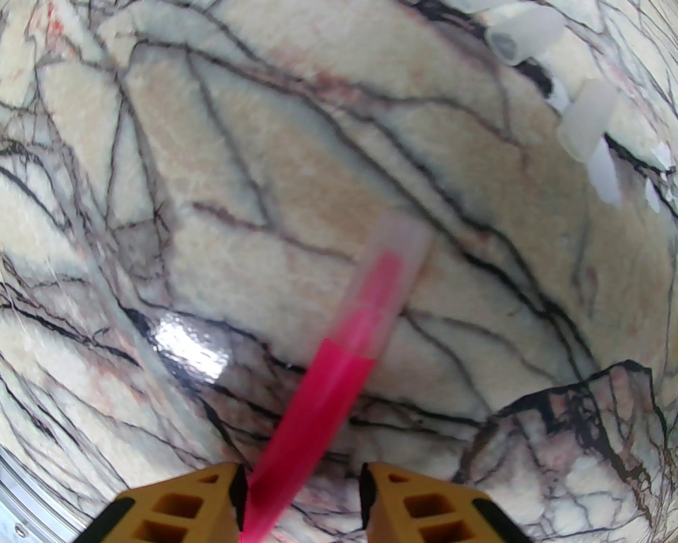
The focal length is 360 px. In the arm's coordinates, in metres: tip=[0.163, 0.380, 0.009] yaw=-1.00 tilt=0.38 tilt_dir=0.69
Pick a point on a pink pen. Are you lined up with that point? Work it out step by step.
Pink pen: at (317, 392)
Spot straight below the gripper: (313, 451)
Offset right in the image ≈ 0.000 m
Offset up in the image ≈ 0.019 m
Image right, in the arm's axes = (cos(yaw), sin(yaw)) = (cos(-1.00), sin(-1.00)) = (0.540, -0.841)
Image up, in the arm's axes = (-sin(yaw), cos(yaw)) = (0.841, 0.540)
Move = offset right × image right + offset up × image up = 0.000 × (0.540, -0.841) + 0.019 × (0.841, 0.540) = (0.016, 0.010) m
New position = tip + move = (0.163, 0.380) + (0.016, 0.010) = (0.179, 0.390) m
Length of the move = √(0.016² + 0.010²) = 0.019 m
Lined up (within 0.02 m)? 0.019 < 0.02, so yes
